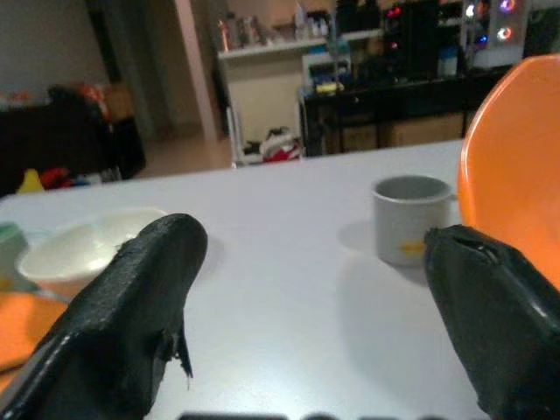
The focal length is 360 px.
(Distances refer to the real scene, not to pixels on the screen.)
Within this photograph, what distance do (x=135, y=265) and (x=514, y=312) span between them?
0.07 m

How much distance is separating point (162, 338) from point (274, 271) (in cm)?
32.4

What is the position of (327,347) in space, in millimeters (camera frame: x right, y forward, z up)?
(35, 286, -110)

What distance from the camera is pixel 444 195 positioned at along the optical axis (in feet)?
1.11

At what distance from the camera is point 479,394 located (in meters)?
0.08

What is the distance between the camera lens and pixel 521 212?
0.21 m

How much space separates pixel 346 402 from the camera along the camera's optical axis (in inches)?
9.36

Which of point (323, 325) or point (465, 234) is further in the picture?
point (323, 325)

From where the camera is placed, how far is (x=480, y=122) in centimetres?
21.8

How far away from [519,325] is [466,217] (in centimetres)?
13.2

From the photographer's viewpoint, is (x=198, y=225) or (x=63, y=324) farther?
(x=198, y=225)

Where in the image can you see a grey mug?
(407, 220)

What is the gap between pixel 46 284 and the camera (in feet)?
1.03

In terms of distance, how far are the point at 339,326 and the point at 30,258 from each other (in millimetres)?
323

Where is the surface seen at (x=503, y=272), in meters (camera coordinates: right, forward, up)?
(0.043, 0.069, -0.012)

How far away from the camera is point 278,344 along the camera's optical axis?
11.67 inches

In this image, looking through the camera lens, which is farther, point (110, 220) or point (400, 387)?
point (110, 220)

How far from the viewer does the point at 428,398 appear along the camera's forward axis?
0.23m
